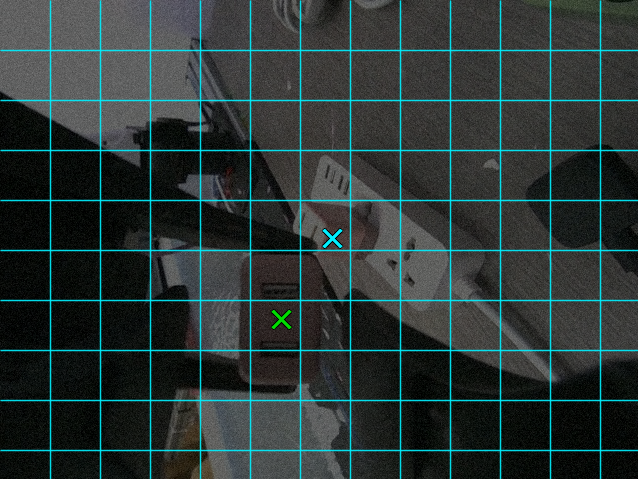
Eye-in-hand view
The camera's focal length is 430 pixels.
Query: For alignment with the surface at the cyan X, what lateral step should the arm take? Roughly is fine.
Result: right: 4 centimetres
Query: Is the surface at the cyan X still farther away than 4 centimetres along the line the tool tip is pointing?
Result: yes
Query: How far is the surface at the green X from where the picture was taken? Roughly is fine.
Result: 13 centimetres
